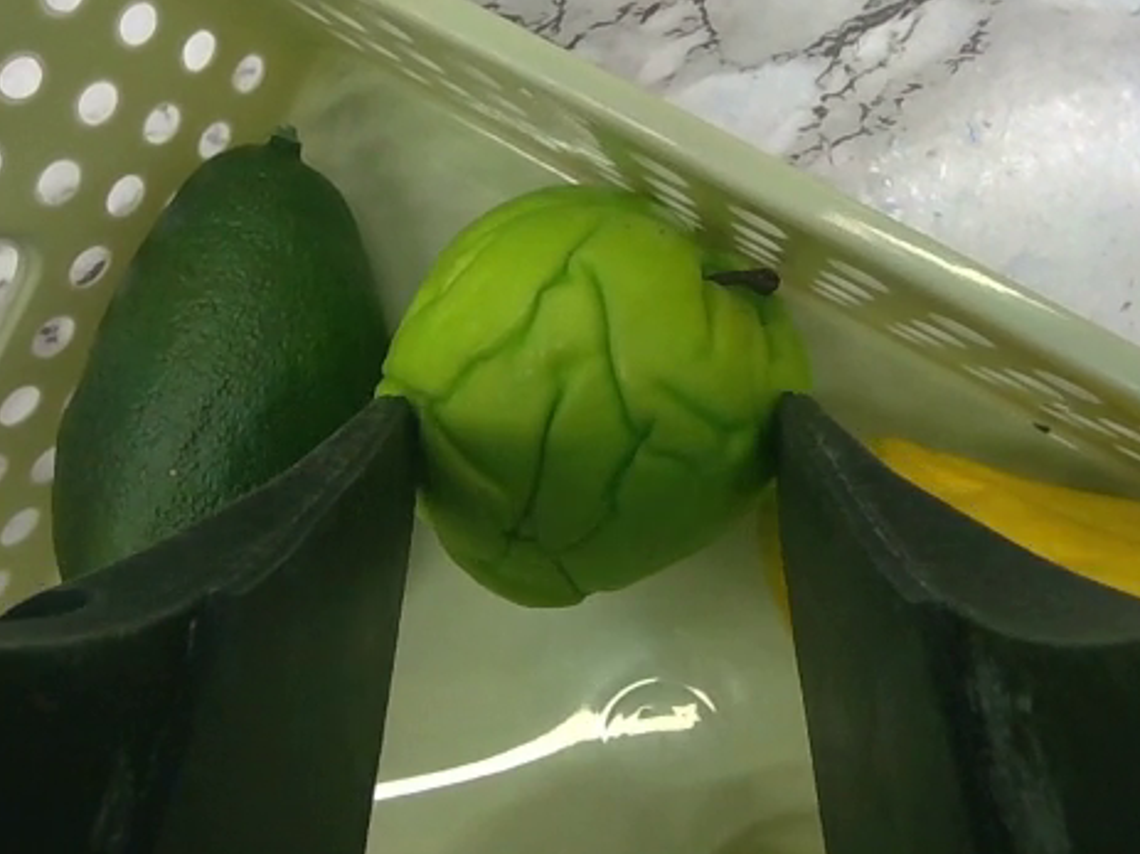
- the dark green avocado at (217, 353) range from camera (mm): 156
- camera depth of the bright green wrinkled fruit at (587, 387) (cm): 12.7
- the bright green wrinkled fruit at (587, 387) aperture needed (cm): 5.7
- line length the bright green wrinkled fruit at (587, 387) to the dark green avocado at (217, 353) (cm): 6.8
